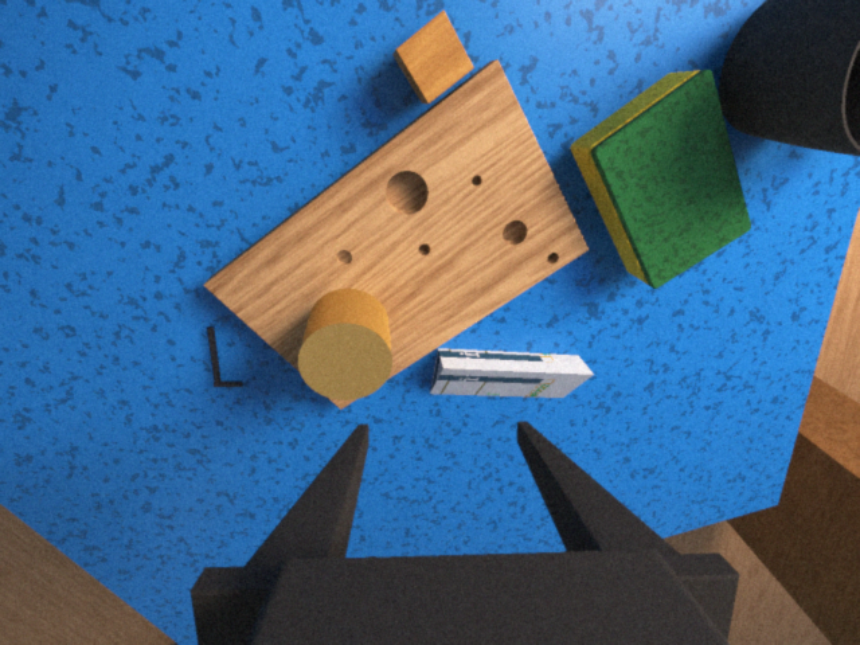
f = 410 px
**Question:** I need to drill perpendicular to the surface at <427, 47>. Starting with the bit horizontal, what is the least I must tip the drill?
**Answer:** about 90°

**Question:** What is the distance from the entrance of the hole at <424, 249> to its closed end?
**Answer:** about 1 cm

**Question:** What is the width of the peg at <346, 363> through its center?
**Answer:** about 5 cm

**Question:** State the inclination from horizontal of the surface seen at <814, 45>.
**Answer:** about 88°

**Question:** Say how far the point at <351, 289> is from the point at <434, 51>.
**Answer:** about 14 cm

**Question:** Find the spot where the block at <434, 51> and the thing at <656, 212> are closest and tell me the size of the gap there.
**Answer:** about 8 cm

